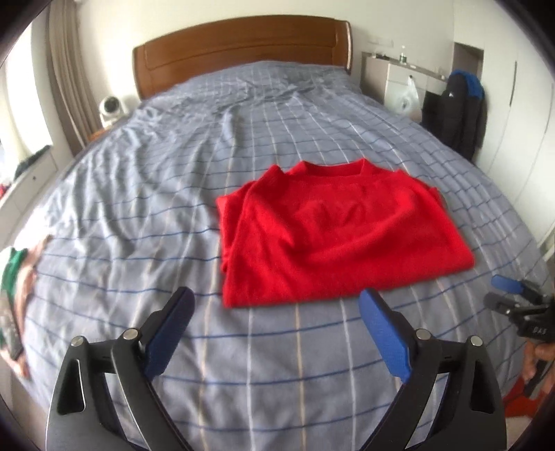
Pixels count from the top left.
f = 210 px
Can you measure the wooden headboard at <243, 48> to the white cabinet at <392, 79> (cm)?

Around 111.8 centimeters.

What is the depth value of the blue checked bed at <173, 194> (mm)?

Around 349 millimeters.

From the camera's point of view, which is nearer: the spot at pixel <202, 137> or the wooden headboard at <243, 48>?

The spot at pixel <202, 137>.

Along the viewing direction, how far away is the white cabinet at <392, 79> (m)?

Around 1.061 meters.

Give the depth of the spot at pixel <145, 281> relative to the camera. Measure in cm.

Around 23.2 centimeters.

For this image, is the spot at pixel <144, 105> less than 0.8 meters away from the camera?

No.

